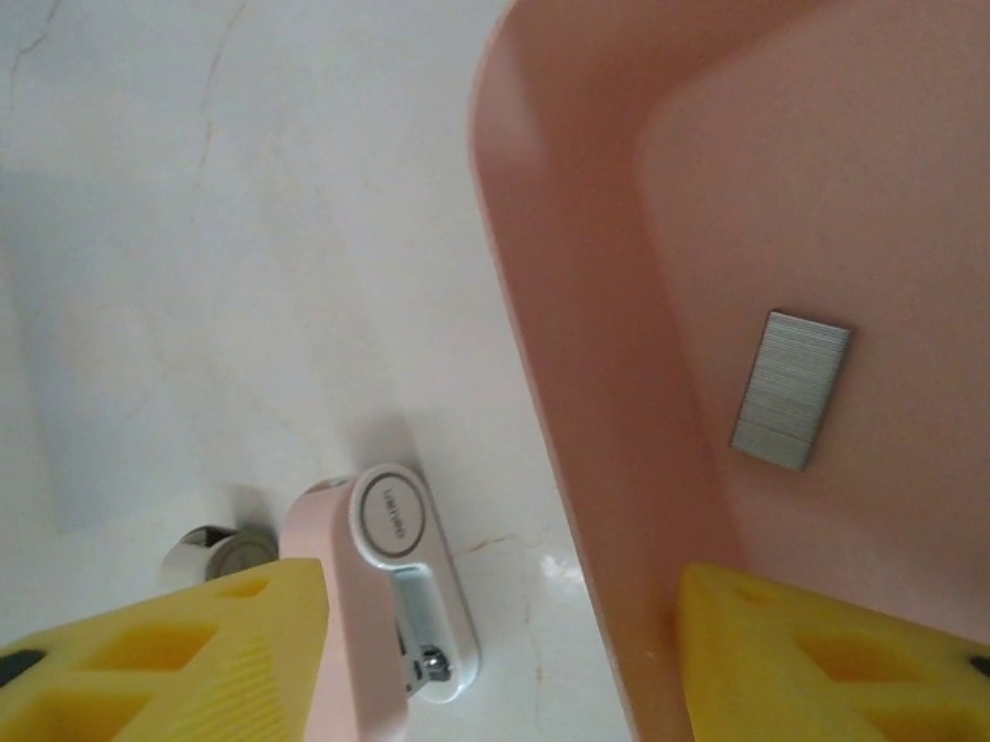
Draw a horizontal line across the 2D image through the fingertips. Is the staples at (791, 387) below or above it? In the 2D image, the staples at (791, 387) is above the fingertips.
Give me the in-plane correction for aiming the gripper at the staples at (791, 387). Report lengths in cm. Move 5 cm right and 2 cm up to align with the staples at (791, 387).
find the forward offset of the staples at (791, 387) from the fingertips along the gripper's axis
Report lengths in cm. Around 2 cm to go.
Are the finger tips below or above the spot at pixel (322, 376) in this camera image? The finger tips appear below the spot at pixel (322, 376) in the camera image.
